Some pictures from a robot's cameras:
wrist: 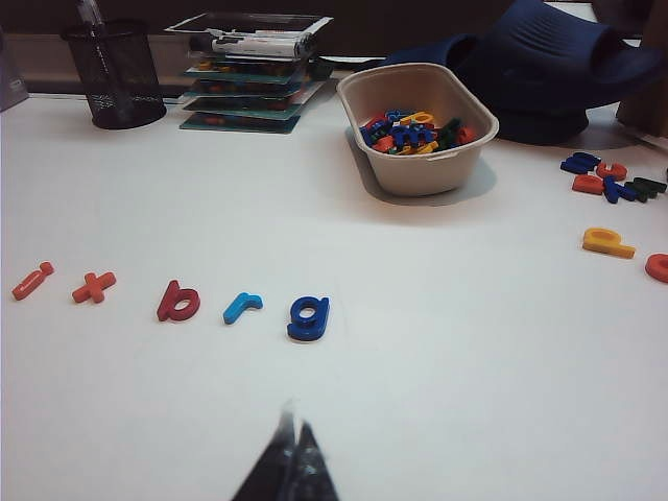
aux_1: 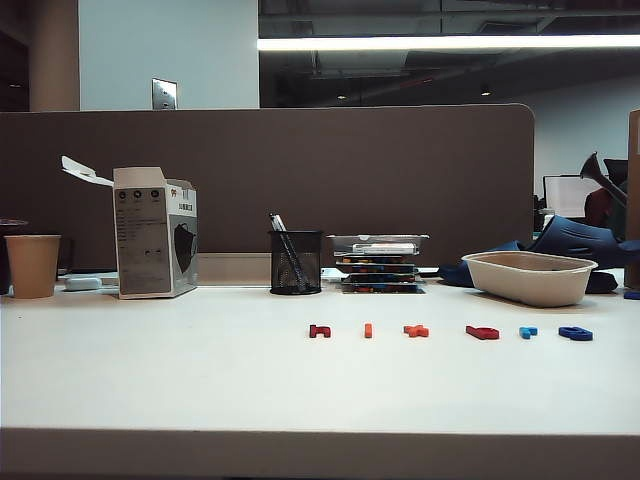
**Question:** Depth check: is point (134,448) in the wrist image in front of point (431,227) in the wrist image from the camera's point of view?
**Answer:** yes

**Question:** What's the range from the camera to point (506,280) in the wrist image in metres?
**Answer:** about 0.314 m

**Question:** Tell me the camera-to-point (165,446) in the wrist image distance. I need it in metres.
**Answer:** about 0.225 m

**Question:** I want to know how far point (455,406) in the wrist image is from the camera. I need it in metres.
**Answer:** about 0.238 m

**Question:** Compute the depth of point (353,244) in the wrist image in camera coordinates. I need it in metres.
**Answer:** about 0.350 m

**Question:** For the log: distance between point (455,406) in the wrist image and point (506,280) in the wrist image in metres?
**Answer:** about 0.109 m

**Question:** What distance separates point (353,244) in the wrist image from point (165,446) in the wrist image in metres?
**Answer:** about 0.183 m

